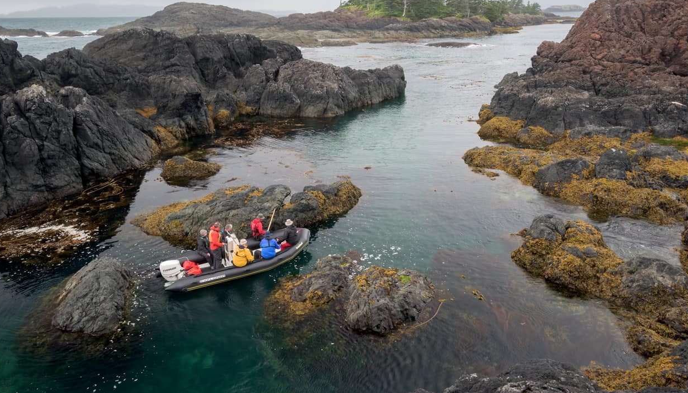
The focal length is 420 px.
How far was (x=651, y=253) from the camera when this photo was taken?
18.6 meters

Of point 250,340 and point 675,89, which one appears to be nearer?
point 250,340

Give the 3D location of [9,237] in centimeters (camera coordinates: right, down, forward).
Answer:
(-1723, 212, 2249)

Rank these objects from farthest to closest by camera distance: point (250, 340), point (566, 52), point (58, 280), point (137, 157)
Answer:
point (566, 52) → point (137, 157) → point (58, 280) → point (250, 340)

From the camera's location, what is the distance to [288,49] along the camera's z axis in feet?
215

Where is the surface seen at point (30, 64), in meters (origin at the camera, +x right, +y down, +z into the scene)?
(-26.94, -11.37, 37.51)

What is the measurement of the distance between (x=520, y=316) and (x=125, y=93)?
140 feet

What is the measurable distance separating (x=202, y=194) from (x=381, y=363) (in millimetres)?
18321

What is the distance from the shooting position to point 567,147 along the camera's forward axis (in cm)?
3343

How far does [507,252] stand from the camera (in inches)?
792

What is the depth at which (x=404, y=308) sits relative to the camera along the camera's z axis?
52.3ft

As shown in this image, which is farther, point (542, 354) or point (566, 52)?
point (566, 52)

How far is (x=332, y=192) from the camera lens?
2568cm

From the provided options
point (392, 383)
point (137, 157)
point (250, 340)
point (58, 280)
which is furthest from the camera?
point (137, 157)

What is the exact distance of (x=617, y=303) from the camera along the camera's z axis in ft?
51.8

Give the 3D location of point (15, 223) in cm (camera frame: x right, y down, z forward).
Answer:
(-1802, 149, 2395)

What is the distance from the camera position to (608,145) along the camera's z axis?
31.4m

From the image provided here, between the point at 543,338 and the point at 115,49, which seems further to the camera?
the point at 115,49

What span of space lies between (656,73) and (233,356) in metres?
41.3

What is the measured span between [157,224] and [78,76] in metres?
27.0

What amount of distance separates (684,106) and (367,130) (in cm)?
2733

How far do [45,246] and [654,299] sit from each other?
27217 mm

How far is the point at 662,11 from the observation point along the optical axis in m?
40.3
